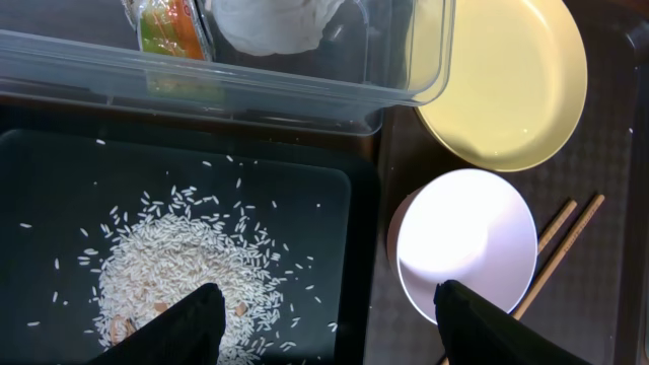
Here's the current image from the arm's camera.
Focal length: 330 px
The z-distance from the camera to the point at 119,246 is 0.23 m.
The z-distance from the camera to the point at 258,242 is 0.25 m.
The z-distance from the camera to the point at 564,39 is 0.31 m.
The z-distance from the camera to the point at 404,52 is 0.27 m.
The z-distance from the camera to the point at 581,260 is 0.33 m.
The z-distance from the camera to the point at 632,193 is 0.34 m.
